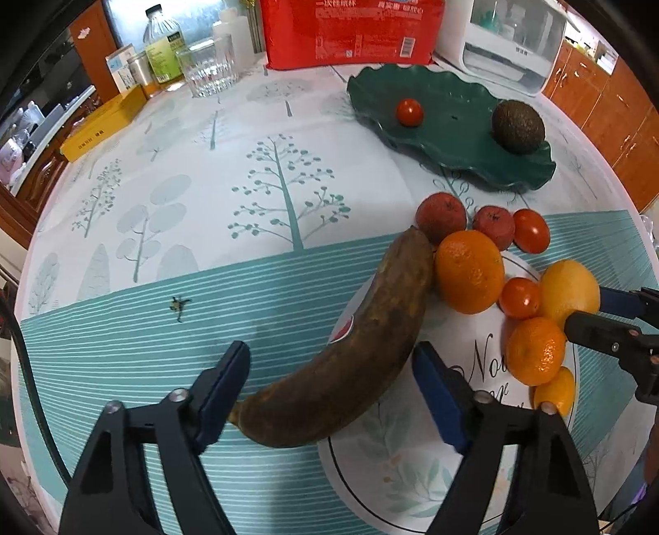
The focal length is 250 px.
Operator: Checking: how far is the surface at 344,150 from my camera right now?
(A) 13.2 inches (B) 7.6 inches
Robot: B
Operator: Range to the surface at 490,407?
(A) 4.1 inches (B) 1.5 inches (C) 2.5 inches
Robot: C
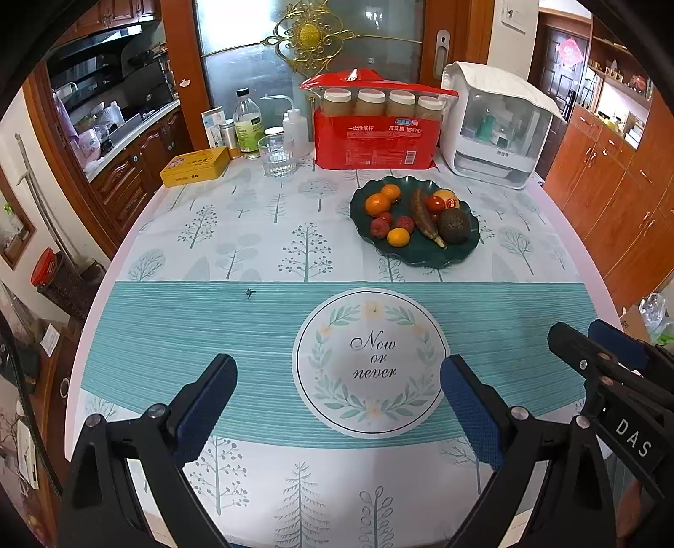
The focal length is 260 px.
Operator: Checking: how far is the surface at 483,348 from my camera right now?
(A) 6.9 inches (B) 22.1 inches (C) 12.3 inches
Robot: C
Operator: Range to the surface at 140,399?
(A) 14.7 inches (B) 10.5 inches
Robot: B
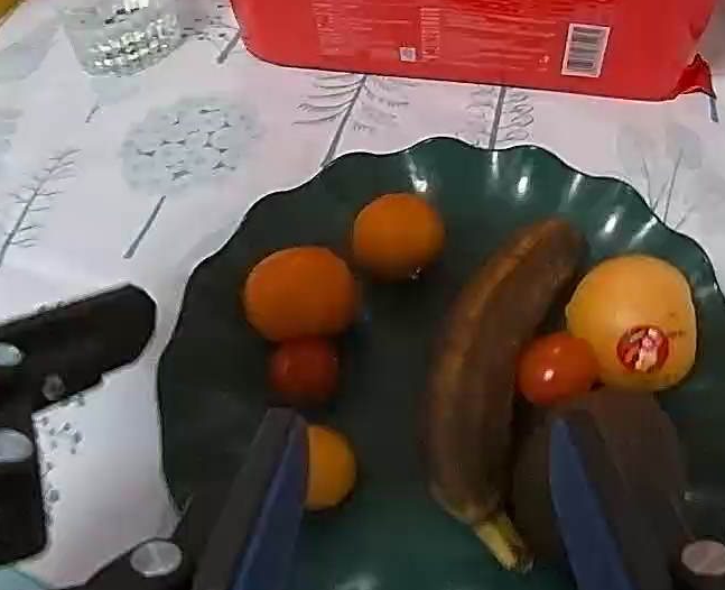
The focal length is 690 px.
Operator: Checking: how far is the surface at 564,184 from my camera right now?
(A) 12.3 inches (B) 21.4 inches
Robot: A
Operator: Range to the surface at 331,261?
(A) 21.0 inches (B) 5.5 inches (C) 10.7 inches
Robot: C
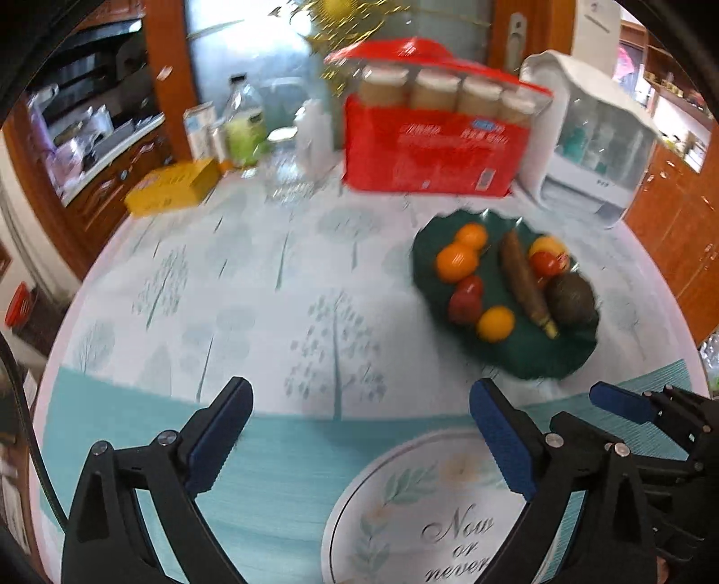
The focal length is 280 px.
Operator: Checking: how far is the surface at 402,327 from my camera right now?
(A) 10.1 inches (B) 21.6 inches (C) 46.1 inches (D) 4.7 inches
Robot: A
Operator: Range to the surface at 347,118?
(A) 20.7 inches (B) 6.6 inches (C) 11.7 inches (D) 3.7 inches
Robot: C
